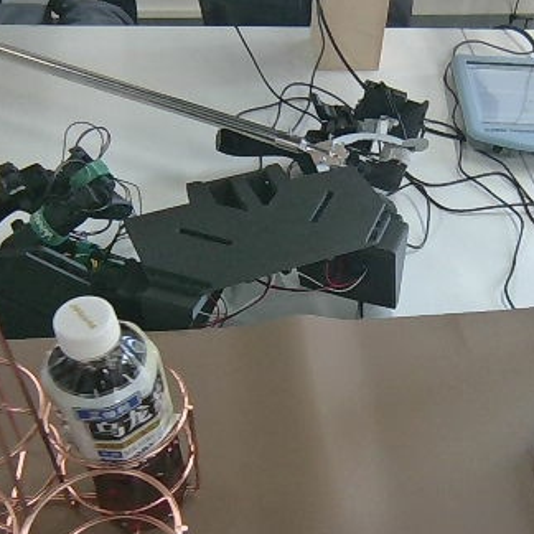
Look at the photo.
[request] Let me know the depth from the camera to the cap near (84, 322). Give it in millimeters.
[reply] 388 mm
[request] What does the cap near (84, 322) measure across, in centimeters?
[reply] 3.2 cm
